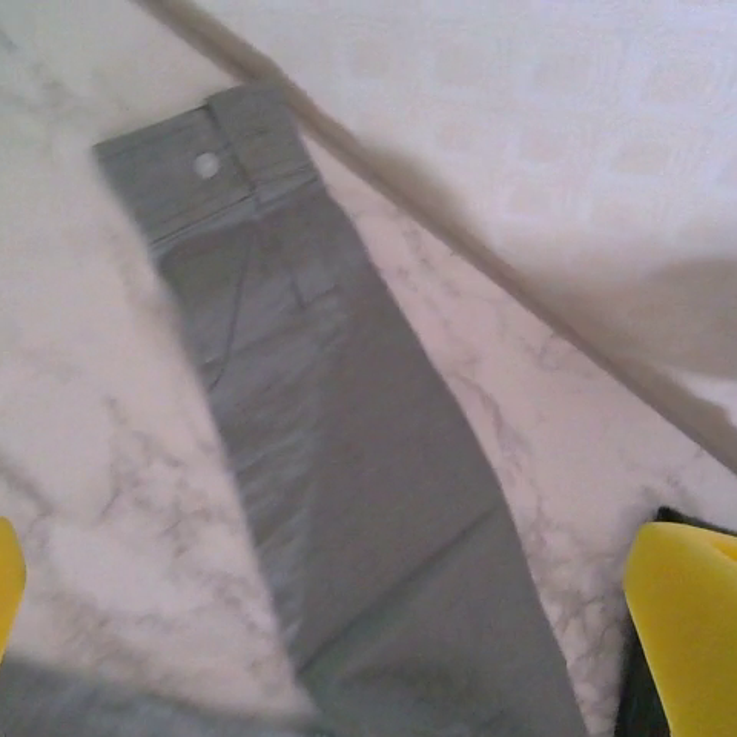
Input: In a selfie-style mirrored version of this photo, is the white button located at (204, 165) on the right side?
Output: yes
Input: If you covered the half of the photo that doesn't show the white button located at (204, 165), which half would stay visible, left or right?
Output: left
